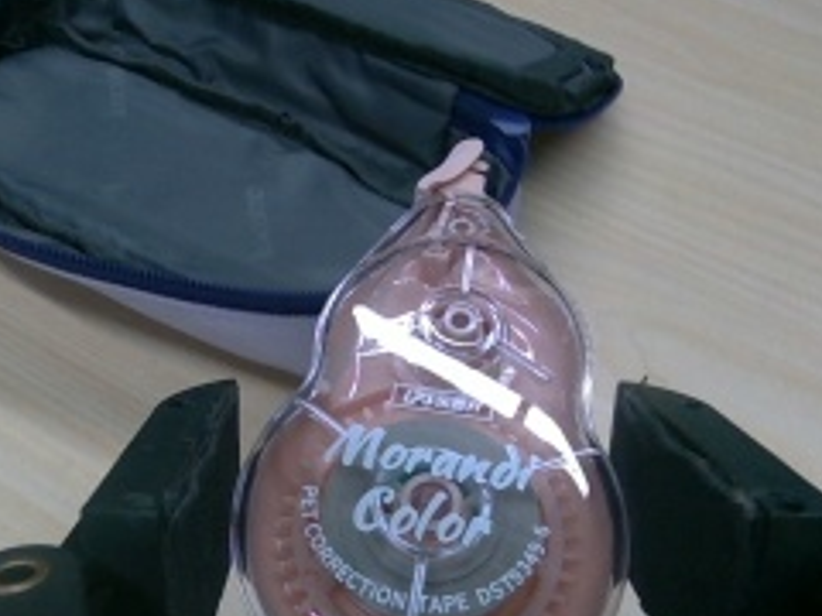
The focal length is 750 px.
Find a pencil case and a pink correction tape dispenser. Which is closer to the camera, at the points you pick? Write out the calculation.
Pencil case: pixel (179, 131), depth ≈ 27.9 cm
Pink correction tape dispenser: pixel (429, 521), depth ≈ 8.2 cm
Compare the depths: 8.2 < 27.9
Closer: pink correction tape dispenser
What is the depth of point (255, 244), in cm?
25.2
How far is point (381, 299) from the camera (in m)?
0.095
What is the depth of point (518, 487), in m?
0.083
